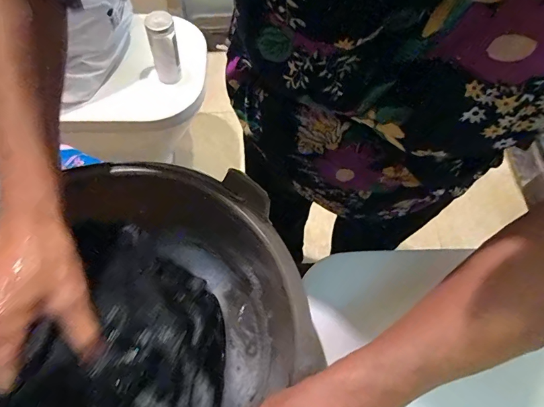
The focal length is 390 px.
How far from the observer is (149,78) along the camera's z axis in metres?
0.894

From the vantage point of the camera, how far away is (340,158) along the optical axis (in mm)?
373

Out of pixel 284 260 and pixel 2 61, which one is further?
pixel 284 260

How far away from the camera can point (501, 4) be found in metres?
0.183

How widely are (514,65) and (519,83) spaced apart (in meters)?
0.011

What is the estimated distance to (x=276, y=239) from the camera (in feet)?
0.961

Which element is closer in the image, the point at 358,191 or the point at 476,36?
the point at 476,36

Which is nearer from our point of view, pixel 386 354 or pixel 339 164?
pixel 386 354

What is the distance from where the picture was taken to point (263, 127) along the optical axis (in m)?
0.405

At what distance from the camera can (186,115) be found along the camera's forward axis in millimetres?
889

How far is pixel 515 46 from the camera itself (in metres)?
0.193

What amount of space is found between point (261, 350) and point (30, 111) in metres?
0.280

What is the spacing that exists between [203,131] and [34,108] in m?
1.236

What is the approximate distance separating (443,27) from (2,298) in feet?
0.932

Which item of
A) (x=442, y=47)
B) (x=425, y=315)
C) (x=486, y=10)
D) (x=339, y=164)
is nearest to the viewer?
(x=486, y=10)

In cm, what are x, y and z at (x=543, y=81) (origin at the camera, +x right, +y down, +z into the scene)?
(13.8, -6.2, 20.4)

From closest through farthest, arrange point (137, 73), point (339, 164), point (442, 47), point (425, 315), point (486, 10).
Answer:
point (486, 10) → point (442, 47) → point (425, 315) → point (339, 164) → point (137, 73)

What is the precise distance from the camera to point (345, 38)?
9.01 inches

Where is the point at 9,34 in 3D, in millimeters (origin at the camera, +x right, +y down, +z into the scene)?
(-157, -101, 222)

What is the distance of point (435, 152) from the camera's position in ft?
0.914

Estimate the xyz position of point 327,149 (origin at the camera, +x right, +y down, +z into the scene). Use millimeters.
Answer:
(52, -51, 368)

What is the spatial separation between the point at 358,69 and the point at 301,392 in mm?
197

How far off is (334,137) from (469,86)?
0.473ft
